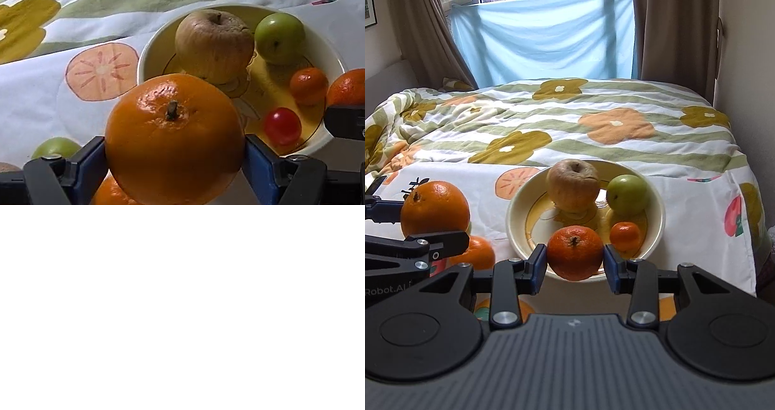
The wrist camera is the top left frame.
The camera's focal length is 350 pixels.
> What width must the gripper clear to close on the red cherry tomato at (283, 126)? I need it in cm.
3.0 cm, roughly.
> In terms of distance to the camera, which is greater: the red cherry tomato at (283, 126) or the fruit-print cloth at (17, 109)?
The fruit-print cloth lies farther out.
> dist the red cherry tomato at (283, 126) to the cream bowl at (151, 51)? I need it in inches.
About 5.7 in, straight-line.
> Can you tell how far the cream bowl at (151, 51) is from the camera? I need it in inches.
Roughly 13.5 in from the viewpoint.
